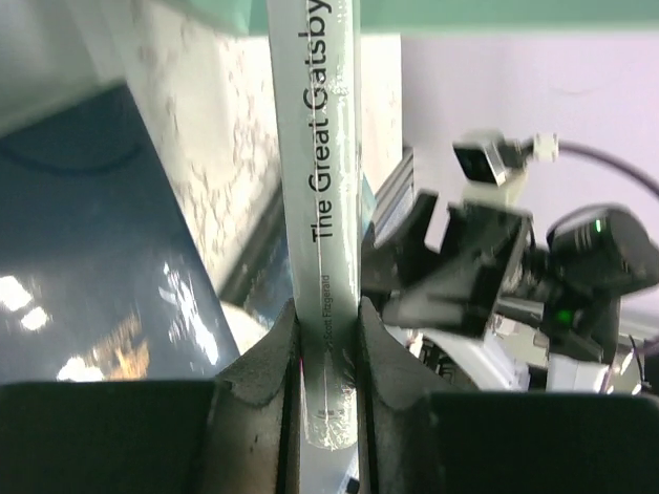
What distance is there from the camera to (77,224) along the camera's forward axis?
0.178m

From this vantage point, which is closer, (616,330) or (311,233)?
(311,233)

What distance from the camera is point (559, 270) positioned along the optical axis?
1.143 ft

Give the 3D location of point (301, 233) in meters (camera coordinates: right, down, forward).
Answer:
(-0.007, -0.003, 0.106)

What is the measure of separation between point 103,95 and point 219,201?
14.6 cm

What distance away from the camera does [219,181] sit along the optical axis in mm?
315

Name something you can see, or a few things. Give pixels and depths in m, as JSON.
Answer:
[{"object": "pale mint book", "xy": [320, 194], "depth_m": 0.101}]

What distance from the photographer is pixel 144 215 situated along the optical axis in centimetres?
20.9

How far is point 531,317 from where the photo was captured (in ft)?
1.305

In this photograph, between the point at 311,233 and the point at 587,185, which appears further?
the point at 587,185

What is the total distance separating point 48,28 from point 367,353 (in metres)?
0.213

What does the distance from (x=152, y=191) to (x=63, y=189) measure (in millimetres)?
45

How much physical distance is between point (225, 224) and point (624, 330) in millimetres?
789

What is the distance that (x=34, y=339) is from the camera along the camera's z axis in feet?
0.564

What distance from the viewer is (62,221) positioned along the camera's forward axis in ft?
0.566

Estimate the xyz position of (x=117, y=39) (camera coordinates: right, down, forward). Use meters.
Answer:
(-0.114, -0.112, 0.221)

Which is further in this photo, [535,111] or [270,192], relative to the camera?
[535,111]

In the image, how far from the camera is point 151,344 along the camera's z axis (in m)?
0.232
